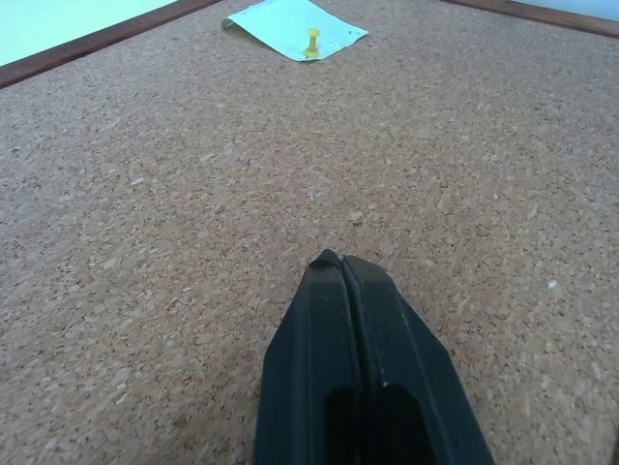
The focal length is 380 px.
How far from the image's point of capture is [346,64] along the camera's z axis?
18.7 centimetres

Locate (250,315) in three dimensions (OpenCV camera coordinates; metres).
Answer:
(-0.015, 0.021, 0.099)

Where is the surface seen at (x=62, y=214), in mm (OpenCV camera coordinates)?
(-80, -7, 123)

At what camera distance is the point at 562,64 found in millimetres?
184

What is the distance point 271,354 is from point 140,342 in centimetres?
4.0

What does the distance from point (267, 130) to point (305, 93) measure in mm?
32

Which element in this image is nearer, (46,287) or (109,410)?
(109,410)

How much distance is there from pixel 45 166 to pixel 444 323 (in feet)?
0.481

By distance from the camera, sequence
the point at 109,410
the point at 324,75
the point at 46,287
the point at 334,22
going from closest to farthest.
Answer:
the point at 109,410
the point at 46,287
the point at 324,75
the point at 334,22

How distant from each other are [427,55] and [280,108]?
0.286ft

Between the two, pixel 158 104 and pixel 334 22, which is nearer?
pixel 158 104

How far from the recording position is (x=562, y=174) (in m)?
0.132

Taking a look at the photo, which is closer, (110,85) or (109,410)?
(109,410)

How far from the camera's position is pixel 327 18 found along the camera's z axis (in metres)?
0.224

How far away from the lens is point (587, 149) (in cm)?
14.1

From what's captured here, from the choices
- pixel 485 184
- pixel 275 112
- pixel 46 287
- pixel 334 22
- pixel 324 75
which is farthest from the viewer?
pixel 334 22

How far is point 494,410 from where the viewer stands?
0.272 feet

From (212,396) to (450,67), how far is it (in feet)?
0.589

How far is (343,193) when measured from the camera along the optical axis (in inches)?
5.03

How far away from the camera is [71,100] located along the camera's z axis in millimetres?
169

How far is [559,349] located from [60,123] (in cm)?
19.3

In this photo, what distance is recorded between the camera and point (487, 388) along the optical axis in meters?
0.086

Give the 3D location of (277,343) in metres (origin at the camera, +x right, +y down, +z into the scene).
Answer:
(-0.006, 0.021, 0.076)
